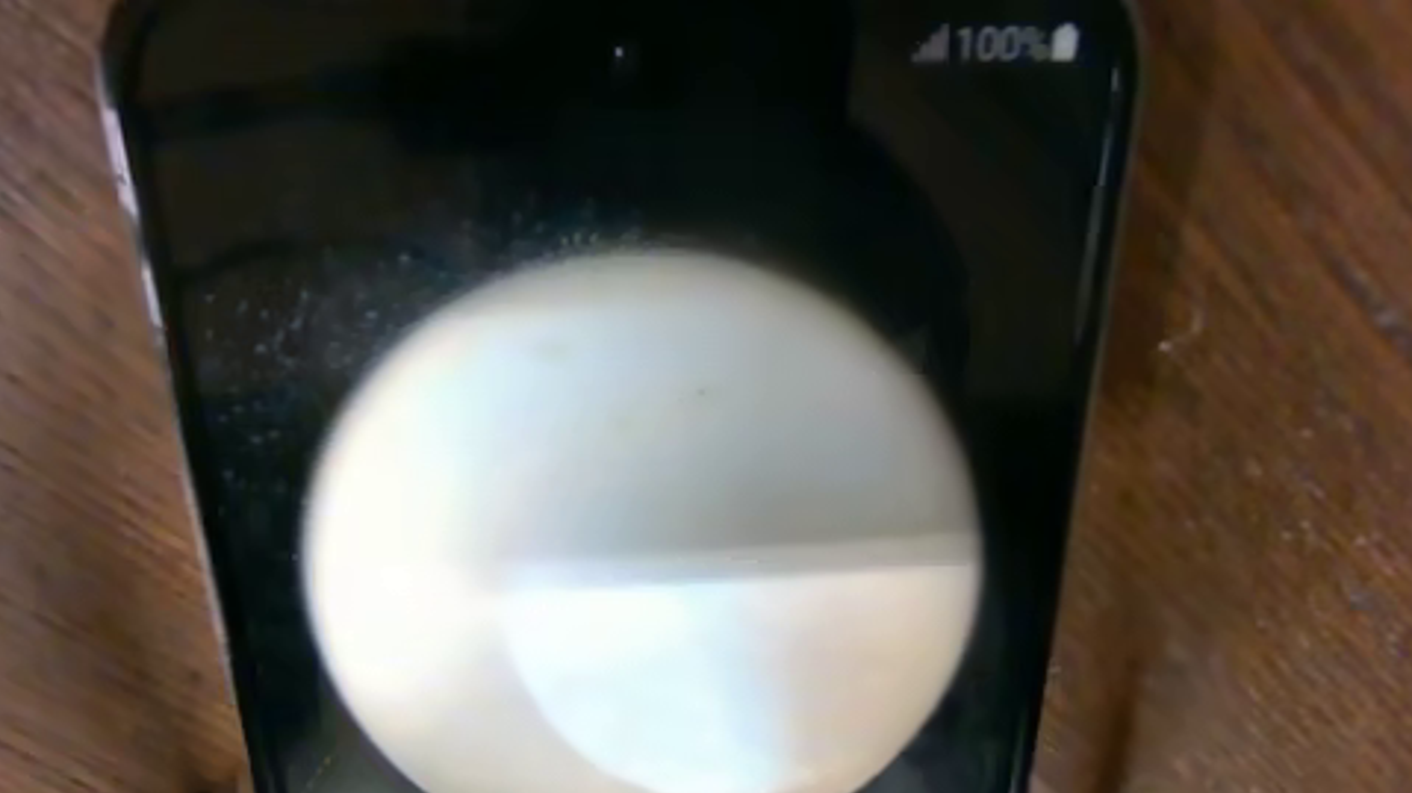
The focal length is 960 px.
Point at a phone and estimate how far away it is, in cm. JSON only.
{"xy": [378, 145], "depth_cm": 6.7}
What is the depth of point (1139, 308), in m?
0.08
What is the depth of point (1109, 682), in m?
0.09
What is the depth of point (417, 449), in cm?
7.4
